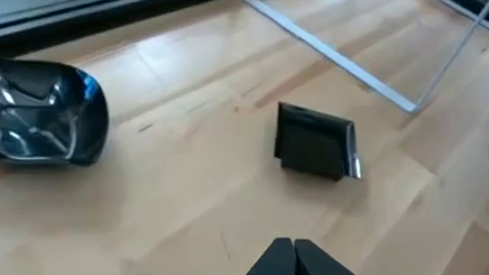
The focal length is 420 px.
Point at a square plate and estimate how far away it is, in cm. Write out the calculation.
Location: (316, 141)
Edges: (276, 133), (356, 153)
Apparent size = √((356 − 276)² + (153 − 133)²) = 82 px
Real size ≈ 6.1 cm
Depth = focal length × real size / apparent size = 420 × 6.1 / 82 = 31.2 cm
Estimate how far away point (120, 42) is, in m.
0.345
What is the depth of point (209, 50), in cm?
37.1
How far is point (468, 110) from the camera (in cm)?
42.5
